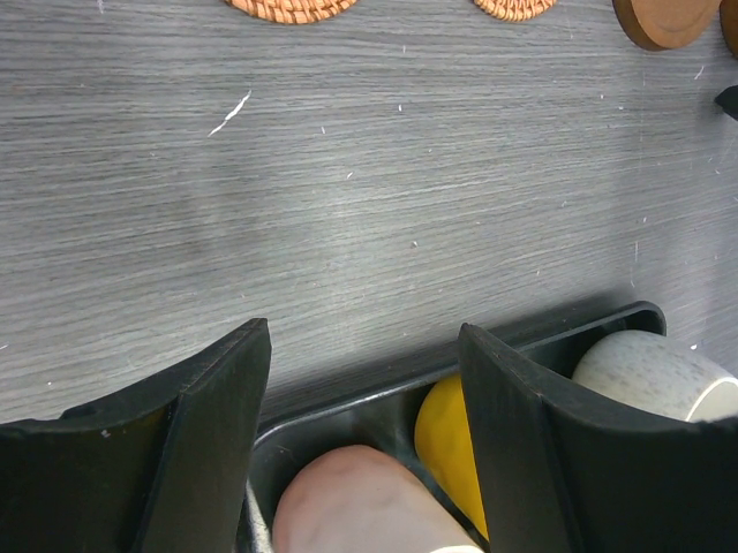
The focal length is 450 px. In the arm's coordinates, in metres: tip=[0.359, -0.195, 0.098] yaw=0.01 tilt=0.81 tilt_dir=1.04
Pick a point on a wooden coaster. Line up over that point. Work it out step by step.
Wooden coaster: at (657, 23)
Spot straight below the gripper: (284, 281)
Gap right in the image ≈ 0.241 m
Gap up in the image ≈ 0.149 m
Image right, in the arm's axes = (cos(yaw), sin(yaw)) = (cos(0.01), sin(0.01)) = (1.000, 0.010)
Image up, in the arm's axes = (-sin(yaw), cos(yaw)) = (-0.010, 1.000)
Move = gap right × image right + gap up × image up = 0.241 × (1.000, 0.010) + 0.149 × (-0.010, 1.000) = (0.240, 0.151) m
New position = tip + move = (0.359, -0.195) + (0.240, 0.151) = (0.599, -0.044) m
Distance to move = √(0.240² + 0.151²) = 0.284 m
Already lined up (within 0.02 m)? 0.284 ≥ 0.02, so no
